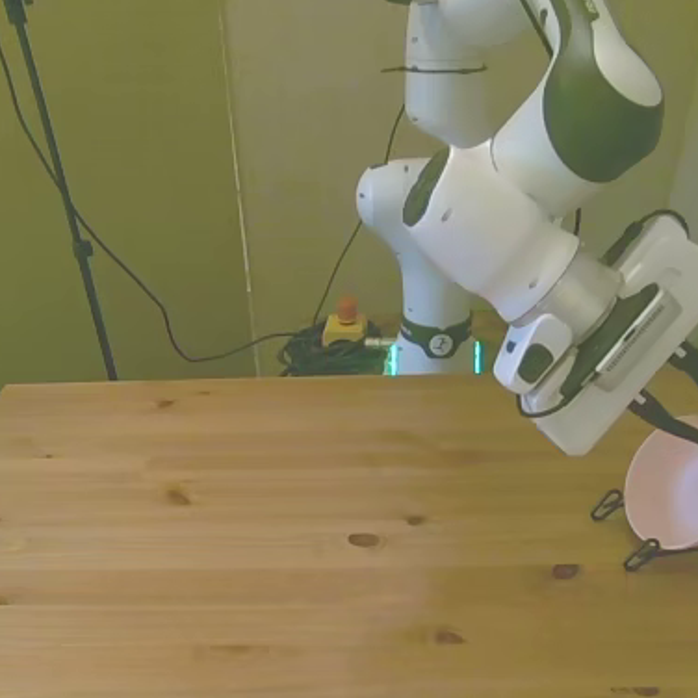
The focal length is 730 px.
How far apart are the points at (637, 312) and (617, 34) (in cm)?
21.6
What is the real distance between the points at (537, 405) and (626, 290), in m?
0.116
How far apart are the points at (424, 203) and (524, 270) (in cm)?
9.3
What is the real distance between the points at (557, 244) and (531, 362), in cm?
9.4
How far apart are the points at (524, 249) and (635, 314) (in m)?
0.117
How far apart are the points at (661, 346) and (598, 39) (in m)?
0.241
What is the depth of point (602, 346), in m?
0.609
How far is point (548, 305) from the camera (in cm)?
57.6
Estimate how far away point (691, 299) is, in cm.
59.8
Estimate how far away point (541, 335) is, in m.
0.586
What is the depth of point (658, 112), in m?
0.539
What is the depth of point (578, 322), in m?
0.579
